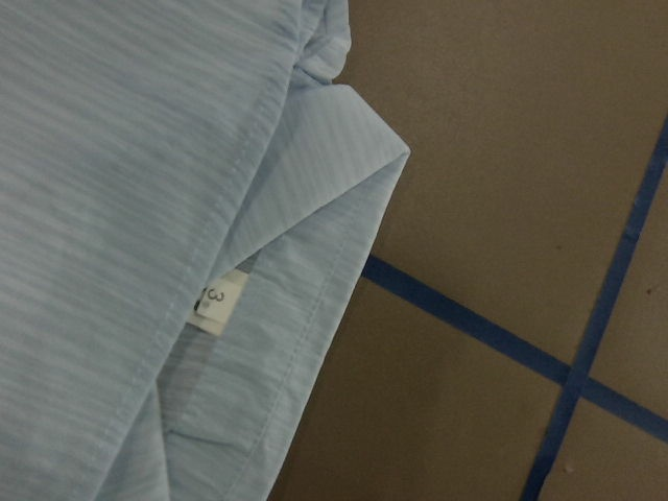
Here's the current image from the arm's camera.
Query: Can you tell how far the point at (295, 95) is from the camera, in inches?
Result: 7.6in.
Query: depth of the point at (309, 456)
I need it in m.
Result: 0.184m.
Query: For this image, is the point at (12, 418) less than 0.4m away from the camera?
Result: Yes.
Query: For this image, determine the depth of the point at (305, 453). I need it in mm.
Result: 184mm.
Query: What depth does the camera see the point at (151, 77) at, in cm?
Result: 17.9cm.
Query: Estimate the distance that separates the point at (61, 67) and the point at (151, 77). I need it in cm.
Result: 3.1cm.
